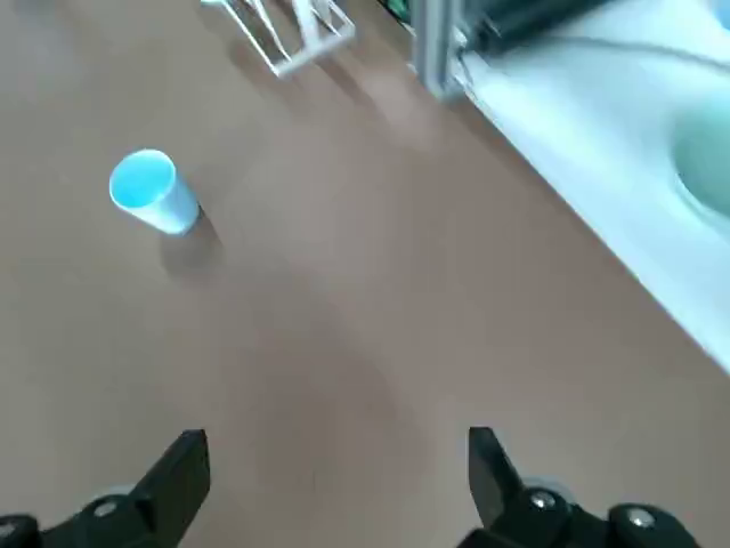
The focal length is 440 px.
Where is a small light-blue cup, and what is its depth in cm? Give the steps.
Pixel: (148, 188)
Endpoints: (141, 220), (172, 162)
Size in the image = √((172 - 141)² + (220 - 162)²) = 66 px
Actual size ≈ 7.3 cm
Distance = focal length · actual size / size in the image = 440 · 7.3 / 66 = 48.7 cm
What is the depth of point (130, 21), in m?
0.70
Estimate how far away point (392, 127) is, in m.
0.58
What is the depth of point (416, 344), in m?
0.48
